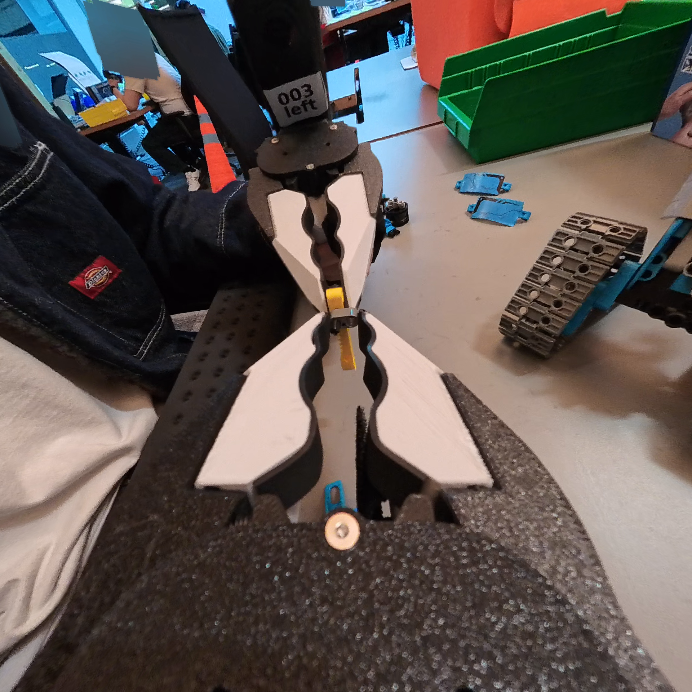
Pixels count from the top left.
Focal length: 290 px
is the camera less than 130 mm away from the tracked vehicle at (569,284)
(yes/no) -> no
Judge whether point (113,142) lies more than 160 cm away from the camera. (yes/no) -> yes
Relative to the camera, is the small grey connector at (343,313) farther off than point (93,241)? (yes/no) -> no
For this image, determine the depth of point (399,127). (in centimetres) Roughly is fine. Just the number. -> 64
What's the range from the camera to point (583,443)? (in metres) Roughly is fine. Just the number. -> 0.18
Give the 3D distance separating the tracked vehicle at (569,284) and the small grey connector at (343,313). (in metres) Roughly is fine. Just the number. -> 0.15
